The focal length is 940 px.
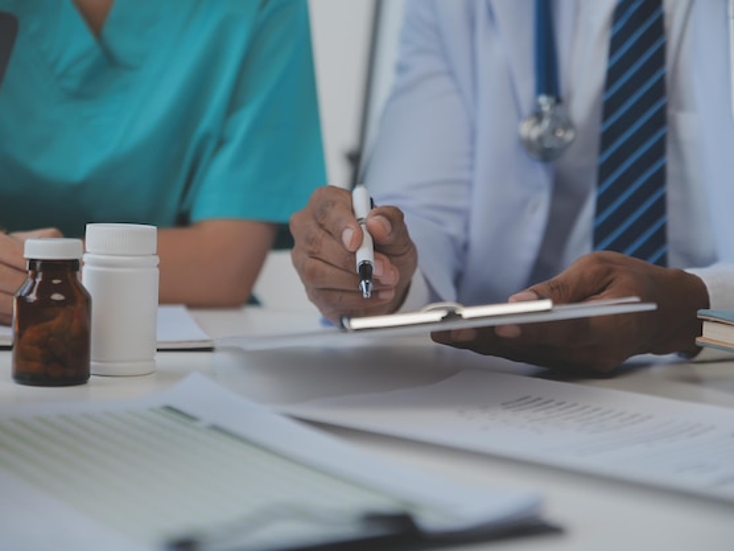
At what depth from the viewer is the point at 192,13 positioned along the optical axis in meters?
1.32

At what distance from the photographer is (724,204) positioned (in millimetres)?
1067

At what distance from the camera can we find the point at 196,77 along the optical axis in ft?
4.31

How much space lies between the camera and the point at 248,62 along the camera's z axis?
1.33 metres

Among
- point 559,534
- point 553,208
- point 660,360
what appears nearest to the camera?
point 559,534

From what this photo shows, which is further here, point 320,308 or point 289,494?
point 320,308

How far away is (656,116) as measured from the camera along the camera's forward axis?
109cm

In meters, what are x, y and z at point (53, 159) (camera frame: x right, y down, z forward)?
(-0.43, -0.16, 1.28)

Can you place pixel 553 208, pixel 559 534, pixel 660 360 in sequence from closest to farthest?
pixel 559 534, pixel 660 360, pixel 553 208

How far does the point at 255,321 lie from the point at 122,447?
0.59m

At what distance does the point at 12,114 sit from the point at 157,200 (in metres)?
0.22

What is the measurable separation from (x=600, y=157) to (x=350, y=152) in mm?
1532

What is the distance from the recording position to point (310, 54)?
4.50ft

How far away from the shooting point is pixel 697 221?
3.65 feet

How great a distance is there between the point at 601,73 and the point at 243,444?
0.88 metres

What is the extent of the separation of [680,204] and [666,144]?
2.9 inches

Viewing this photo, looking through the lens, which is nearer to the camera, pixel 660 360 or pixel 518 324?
pixel 518 324

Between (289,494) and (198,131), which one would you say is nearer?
(289,494)

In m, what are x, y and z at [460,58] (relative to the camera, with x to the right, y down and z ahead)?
(0.12, -0.29, 1.25)

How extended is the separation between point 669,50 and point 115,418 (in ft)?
2.83

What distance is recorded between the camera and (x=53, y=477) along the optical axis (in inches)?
15.0

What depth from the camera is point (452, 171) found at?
4.03ft

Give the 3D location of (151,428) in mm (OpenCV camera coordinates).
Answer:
(-106, 75, 464)
